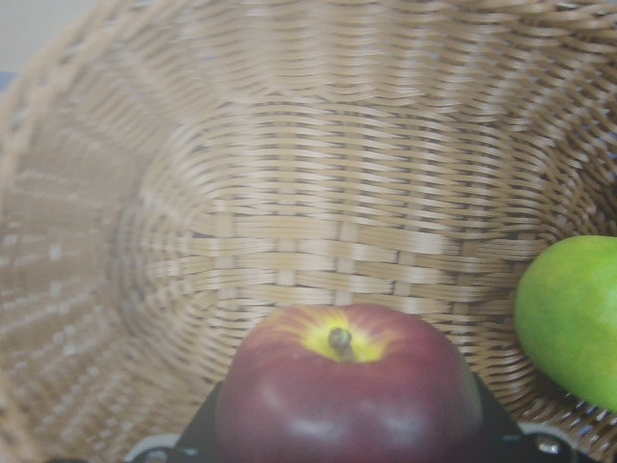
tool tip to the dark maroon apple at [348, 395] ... 52mm
